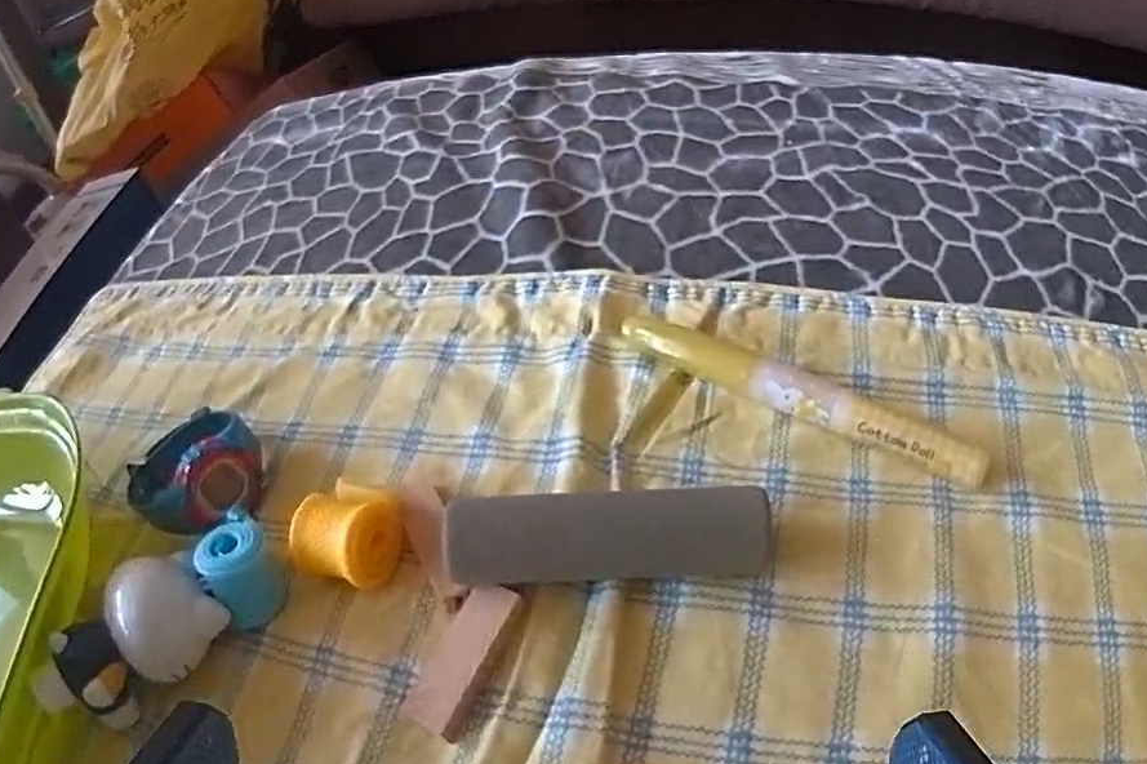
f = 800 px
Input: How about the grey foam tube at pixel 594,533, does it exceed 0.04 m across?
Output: No.
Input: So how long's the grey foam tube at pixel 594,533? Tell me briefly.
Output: It comes to about 0.098 m.
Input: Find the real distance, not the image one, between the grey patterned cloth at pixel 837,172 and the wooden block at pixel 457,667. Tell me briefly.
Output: Just about 0.307 m.
